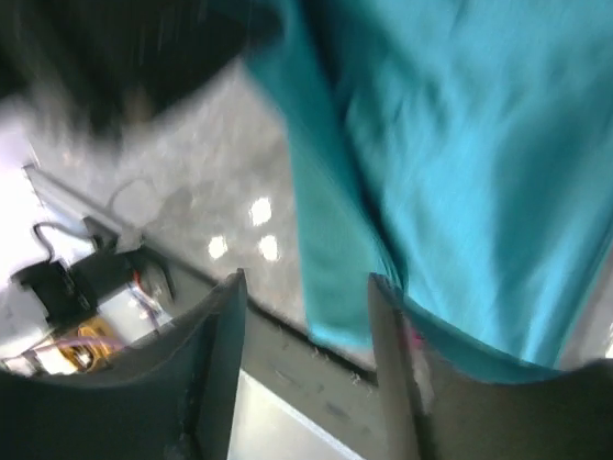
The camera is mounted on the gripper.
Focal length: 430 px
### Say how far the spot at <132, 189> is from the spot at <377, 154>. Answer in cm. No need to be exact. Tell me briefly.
roughly 33 centimetres

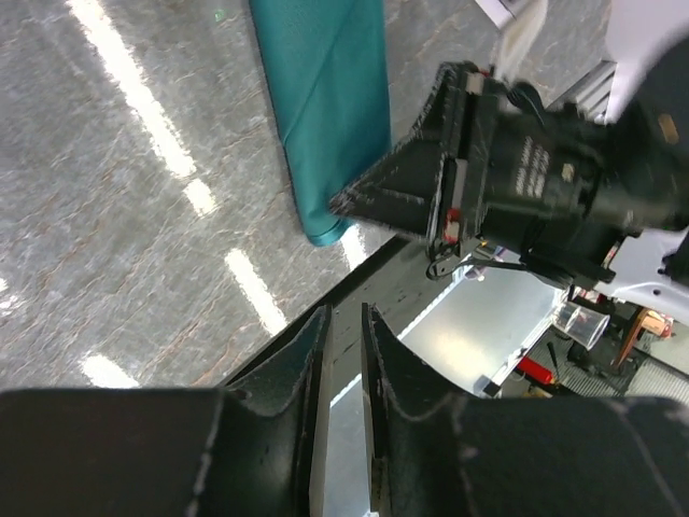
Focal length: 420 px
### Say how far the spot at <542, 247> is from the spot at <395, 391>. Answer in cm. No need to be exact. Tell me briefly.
roughly 40 centimetres

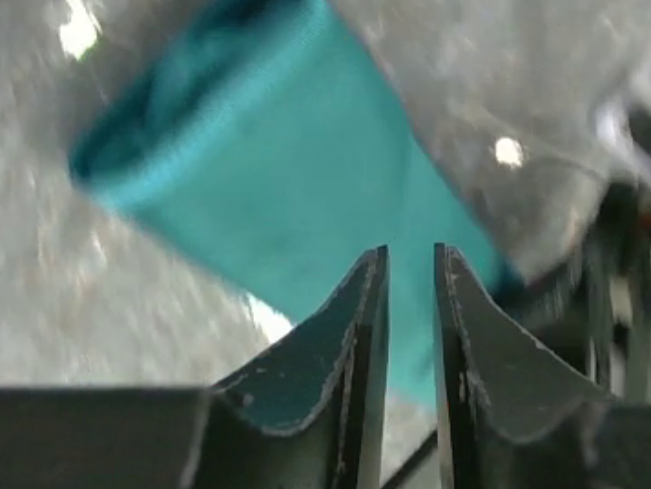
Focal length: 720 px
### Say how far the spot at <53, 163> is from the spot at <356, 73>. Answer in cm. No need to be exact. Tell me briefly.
roughly 9 centimetres

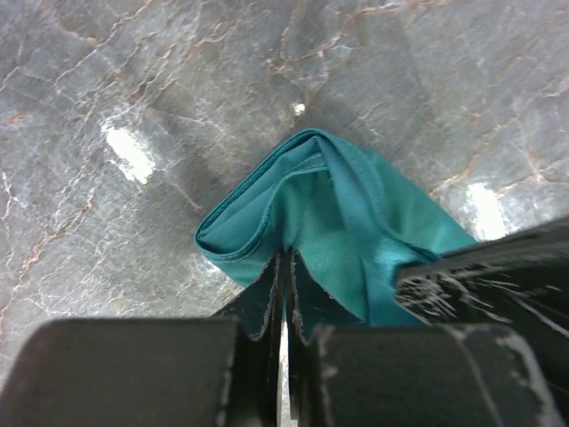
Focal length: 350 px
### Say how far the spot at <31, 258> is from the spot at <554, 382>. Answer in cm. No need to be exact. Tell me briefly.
roughly 18 centimetres

